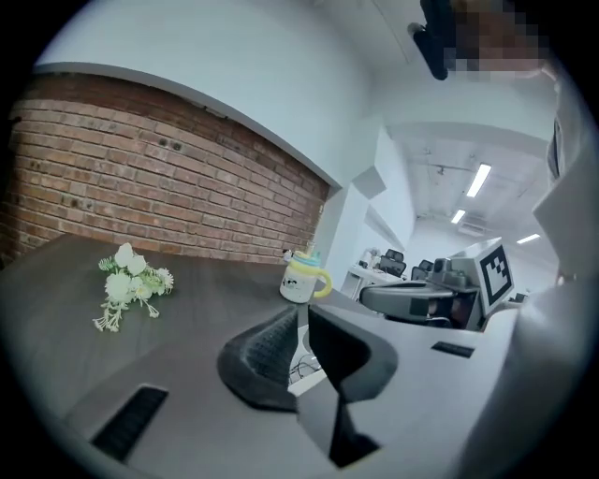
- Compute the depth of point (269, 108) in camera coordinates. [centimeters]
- 53.7 centimeters
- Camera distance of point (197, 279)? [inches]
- 14.9 inches
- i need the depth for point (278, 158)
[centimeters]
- 78.3 centimeters
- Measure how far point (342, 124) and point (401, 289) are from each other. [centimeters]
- 120.3 centimeters
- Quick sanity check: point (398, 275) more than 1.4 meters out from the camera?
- yes
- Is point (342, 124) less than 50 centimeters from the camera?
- no
